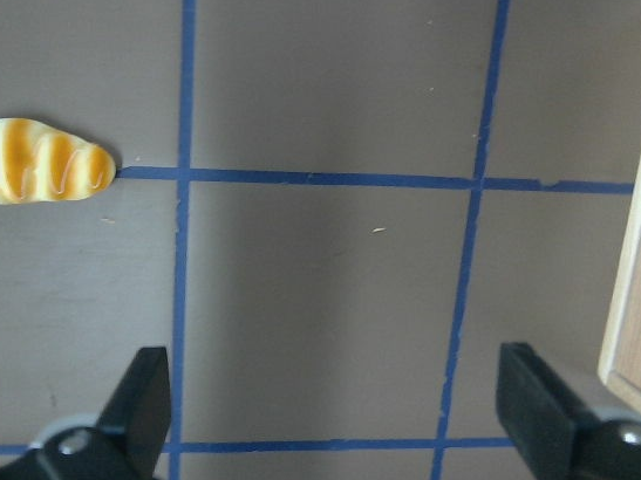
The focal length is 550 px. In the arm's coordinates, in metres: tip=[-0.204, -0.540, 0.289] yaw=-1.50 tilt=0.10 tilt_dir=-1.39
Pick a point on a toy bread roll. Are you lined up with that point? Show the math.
Toy bread roll: at (6, 160)
Going straight down, the gripper lands at: (279, 207)
Offset right in the picture ≈ -0.189 m
Offset up in the picture ≈ 0.044 m
Picture right, in the arm's axes = (cos(yaw), sin(yaw)) = (cos(-1.50), sin(-1.50)) = (0.071, -0.997)
Picture up, in the arm's axes = (-sin(yaw), cos(yaw)) = (0.997, 0.071)
Move = offset right × picture right + offset up × picture up = -0.189 × (0.071, -0.997) + 0.044 × (0.997, 0.071) = (0.030, 0.192) m
Goal = tip + move = (-0.204, -0.540) + (0.030, 0.192) = (-0.174, -0.348) m
Length of the move = √(0.030² + 0.192²) = 0.194 m
Lined up (within 0.02 m)? 0.194 ≥ 0.02, so no
